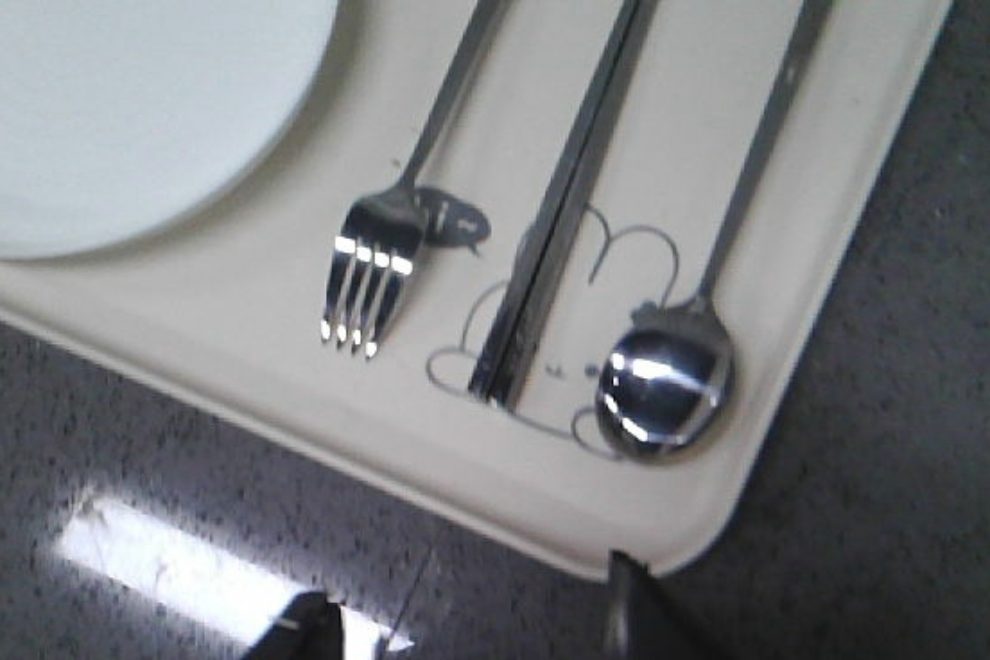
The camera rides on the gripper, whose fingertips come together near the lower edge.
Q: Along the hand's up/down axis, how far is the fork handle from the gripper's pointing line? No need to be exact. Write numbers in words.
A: eight centimetres up
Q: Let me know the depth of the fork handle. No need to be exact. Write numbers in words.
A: twenty-eight centimetres
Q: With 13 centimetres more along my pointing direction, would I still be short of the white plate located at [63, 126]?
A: yes
